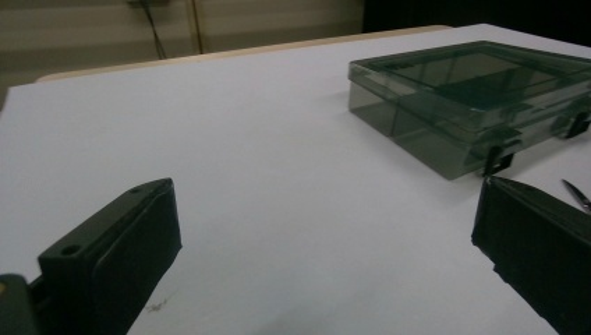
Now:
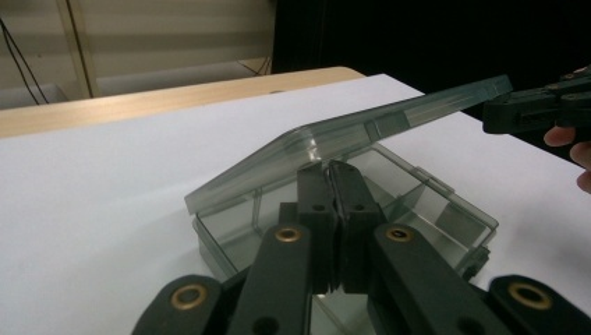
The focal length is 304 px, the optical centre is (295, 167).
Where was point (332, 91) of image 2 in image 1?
[434, 35]
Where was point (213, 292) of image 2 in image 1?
on the gripper
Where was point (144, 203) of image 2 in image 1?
[301, 88]
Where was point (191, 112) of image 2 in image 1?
[318, 48]
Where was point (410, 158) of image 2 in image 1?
hidden
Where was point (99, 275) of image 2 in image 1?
[285, 115]
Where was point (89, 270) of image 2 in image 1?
[278, 113]
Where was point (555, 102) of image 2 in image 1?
moved
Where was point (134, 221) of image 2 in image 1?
[297, 95]
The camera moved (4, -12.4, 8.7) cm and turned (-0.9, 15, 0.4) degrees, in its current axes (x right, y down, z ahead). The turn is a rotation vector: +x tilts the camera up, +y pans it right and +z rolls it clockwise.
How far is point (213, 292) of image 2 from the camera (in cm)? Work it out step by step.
Match in image 1: it moves with the camera, so can't triangulate
Depth ≈ 5.8 cm
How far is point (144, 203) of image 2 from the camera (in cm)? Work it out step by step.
Match in image 1: (301, 88)
Lens distortion: small
Without the rotation = (301, 88) rotated by (0.9, -15, -0.4) degrees = (219, 81)
Disparity in y = 81 - 203 = -122 px
Pixels from centre = 81 - 167 = -86 px
Depth = (focal length × move down - pixels from centre × move ahead) / disparity = (304 × (-12.4) - (-86) × 8.7) / (-122) = (-3769.6 - (-748.2)) / (-122) = -3021.4 / (-122) = 24.8 cm
